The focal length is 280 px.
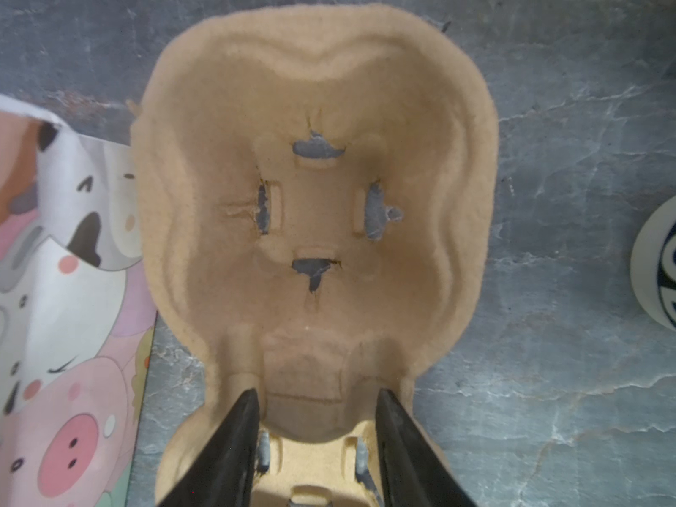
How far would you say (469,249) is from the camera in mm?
84

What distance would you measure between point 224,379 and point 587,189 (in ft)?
0.527

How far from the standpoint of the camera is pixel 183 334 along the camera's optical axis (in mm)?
90

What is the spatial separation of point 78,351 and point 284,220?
0.088 meters

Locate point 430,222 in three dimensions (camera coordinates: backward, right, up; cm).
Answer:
(-8.7, 2.7, 0.9)

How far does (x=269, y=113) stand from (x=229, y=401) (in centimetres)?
9.3

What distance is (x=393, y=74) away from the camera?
8.2cm

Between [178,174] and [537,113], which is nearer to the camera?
[178,174]

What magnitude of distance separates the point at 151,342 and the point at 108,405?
0.091ft

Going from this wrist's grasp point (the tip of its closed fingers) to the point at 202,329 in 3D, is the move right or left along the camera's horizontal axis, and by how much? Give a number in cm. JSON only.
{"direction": "left", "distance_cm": 3.6}

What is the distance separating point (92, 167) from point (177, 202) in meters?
0.030

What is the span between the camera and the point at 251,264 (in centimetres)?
11.9

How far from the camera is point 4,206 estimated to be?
0.208 ft

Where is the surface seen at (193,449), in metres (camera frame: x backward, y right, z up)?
(-0.095, -0.050, -0.062)

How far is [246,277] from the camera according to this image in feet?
0.372

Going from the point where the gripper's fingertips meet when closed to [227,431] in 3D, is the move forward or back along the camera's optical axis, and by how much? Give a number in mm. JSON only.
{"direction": "back", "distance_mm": 20}

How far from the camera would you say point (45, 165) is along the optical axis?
7.0cm

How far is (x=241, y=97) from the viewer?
0.088 m

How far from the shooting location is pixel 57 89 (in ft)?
0.387

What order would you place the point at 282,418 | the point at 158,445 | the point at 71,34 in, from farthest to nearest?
the point at 158,445 > the point at 71,34 > the point at 282,418

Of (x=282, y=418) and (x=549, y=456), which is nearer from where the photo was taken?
(x=282, y=418)

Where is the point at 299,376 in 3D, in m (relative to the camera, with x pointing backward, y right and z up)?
(-0.091, -0.013, -0.036)

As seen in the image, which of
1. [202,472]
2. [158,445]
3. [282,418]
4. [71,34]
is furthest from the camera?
[158,445]

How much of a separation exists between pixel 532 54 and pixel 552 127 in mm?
29

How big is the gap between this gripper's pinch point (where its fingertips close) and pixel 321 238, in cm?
6.2

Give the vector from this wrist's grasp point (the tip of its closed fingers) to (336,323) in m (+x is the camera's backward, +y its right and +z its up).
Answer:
(-0.003, 0.008, 0.025)

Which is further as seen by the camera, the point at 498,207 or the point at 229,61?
the point at 498,207
